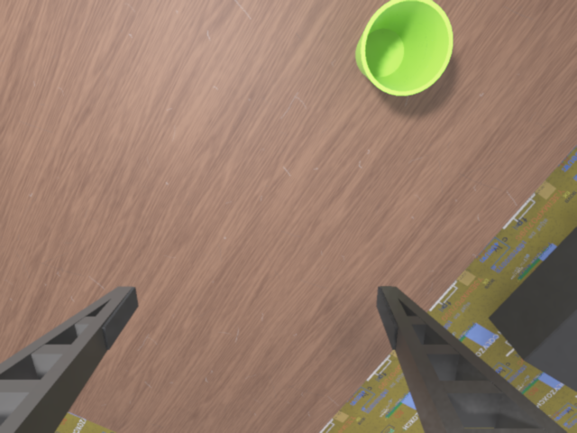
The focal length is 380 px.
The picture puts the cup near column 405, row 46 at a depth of 373 mm.
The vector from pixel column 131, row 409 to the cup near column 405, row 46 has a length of 578 mm.
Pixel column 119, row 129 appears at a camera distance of 406 mm.
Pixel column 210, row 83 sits 391 mm from the camera.
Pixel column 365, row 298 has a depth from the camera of 480 mm.
